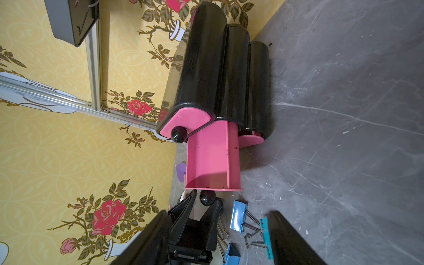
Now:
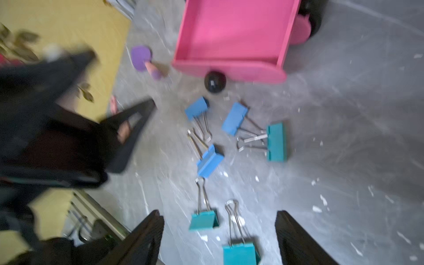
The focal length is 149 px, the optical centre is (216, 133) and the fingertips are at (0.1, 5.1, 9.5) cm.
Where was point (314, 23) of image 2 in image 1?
[261, 132]
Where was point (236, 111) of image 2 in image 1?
[237, 209]
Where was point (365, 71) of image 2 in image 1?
[315, 153]
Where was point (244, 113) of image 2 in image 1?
[243, 208]
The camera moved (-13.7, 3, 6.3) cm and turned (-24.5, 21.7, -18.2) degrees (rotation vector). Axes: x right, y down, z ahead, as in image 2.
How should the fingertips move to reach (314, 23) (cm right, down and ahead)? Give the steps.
In image 1: (261, 132)
Lens distortion: small
With the camera's turn undone = (261, 132) rotated by (24.5, -21.7, 18.2) degrees = (213, 72)
Shift in x = 213 - 314 = -101 px
Pixels from centre = 213 - 216 = -3 px
Depth = (focal length × move right - pixels from centre × move ahead) / shift = (149 × (-13.7) - (-3) × 6.3) / (-101) = (-2041.3 - (-18.9)) / (-101) = -2022.4 / (-101) = 20.0 cm
Right of the camera ≈ 13.1 cm
Down from the camera ≈ -13.7 cm
From the fingertips = (right, down, depth) - fingertips = (13.1, -13.7, 20.0) - (0.1, 5.1, 9.5) = (13.0, -18.8, 10.5) cm
Between the fingers? no
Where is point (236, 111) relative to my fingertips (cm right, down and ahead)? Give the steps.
In image 1: (237, 209)
Lens distortion: small
With the camera's turn undone = (237, 209) rotated by (24.5, -21.7, 18.2) degrees = (167, 135)
Shift in x = 167 - 236 = -69 px
Pixels from centre = 167 - 216 = -49 px
Depth = (focal length × move right - pixels from centre × move ahead) / shift = (149 × (-13.7) - (-49) × 6.3) / (-69) = (-2041.3 - (-308.7)) / (-69) = -1732.6 / (-69) = 25.1 cm
Right of the camera ≈ 3.4 cm
Down from the camera ≈ -3.4 cm
From the fingertips = (right, down, depth) - fingertips = (3.4, -3.4, 25.1) - (0.1, 5.1, 9.5) = (3.3, -8.5, 15.6) cm
Between the fingers? no
